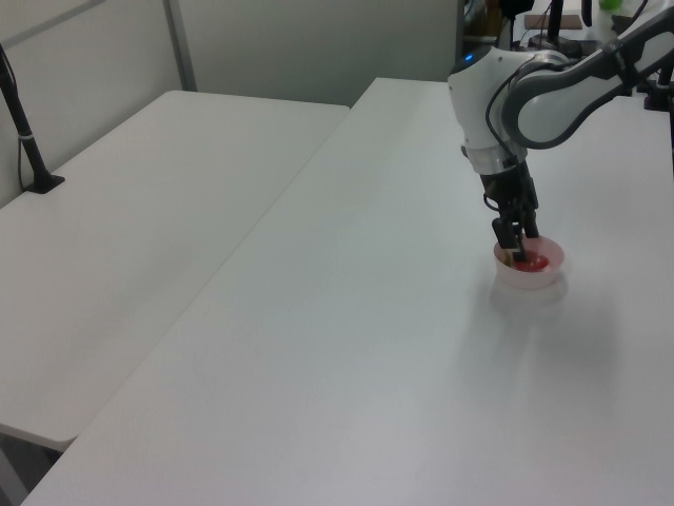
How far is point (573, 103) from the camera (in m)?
0.829
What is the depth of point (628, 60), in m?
0.797
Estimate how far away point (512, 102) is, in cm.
85.8
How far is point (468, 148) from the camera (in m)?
1.004
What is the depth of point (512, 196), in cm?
101.8
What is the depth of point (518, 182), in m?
1.009
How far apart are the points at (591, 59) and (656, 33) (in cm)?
7.7
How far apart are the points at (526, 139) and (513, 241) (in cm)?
21.4
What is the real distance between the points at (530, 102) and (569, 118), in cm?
5.5
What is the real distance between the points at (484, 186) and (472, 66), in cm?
20.4
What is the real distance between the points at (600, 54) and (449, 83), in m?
0.222
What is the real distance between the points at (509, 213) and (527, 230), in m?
0.113
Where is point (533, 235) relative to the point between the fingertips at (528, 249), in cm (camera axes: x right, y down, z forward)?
1.4, -2.4, 1.6
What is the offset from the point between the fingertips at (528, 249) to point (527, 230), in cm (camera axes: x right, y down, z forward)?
0.3, -3.3, 1.6
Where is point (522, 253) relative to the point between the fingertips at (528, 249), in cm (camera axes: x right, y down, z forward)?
-2.0, 0.7, -3.8
